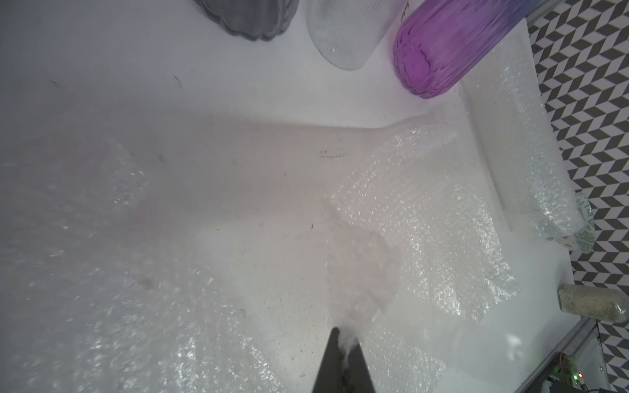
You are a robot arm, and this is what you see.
1. Which one is closer up, the point at (125, 310) or the point at (334, 376)? Answer in a sentence.
In the comparison between the point at (125, 310) and the point at (334, 376), the closer to the camera is the point at (334, 376).
2. Need depth of the point at (269, 281) from the camera. Answer in a sentence.
Along the camera's viewing axis, the point at (269, 281) is 21.7 cm out.
3. Which is more close to camera, the point at (338, 374) or the point at (196, 227)? Answer in a sentence.
In this photo, of the point at (338, 374) and the point at (196, 227), the one closer to the camera is the point at (338, 374).
